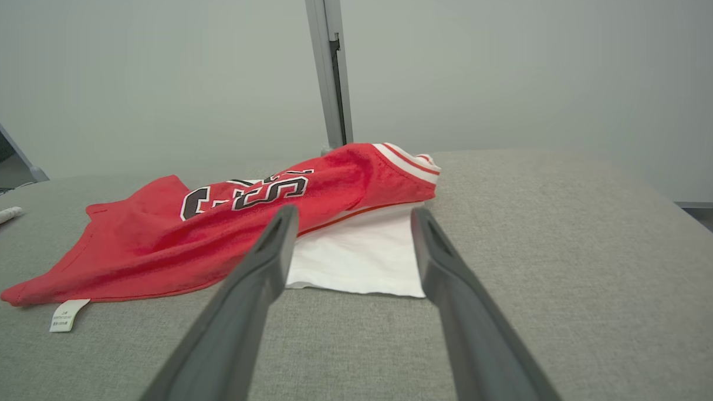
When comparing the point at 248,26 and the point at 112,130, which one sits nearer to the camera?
the point at 248,26

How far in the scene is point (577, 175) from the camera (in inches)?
13.81

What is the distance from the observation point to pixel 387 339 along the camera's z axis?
204 mm

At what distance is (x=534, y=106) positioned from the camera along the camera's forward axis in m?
0.619

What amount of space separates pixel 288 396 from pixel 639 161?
0.901m

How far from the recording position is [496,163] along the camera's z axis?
39.0cm

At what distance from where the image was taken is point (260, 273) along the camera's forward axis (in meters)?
0.077

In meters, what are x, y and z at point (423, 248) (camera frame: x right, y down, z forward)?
(0.021, 0.015, 0.090)

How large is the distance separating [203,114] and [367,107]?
0.408 metres

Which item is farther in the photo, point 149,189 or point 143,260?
point 149,189

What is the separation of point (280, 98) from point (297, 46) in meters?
0.124

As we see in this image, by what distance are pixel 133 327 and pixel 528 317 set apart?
0.309 metres

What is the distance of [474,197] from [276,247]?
11.27 inches

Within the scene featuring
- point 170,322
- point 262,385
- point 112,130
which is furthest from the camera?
point 112,130

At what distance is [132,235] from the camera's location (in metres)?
0.287

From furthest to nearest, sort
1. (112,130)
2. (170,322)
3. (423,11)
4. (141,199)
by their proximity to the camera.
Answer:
(112,130), (423,11), (141,199), (170,322)

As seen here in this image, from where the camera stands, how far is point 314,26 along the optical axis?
57.3cm

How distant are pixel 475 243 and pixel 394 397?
150 millimetres

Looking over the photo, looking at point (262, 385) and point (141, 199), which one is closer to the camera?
point (262, 385)

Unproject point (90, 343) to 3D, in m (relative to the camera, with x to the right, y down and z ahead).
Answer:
(-0.212, 0.114, 0.219)

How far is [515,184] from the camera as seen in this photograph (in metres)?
0.341

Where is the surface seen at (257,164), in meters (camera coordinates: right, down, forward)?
(-0.162, -0.060, 0.467)

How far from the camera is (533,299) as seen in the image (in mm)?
219
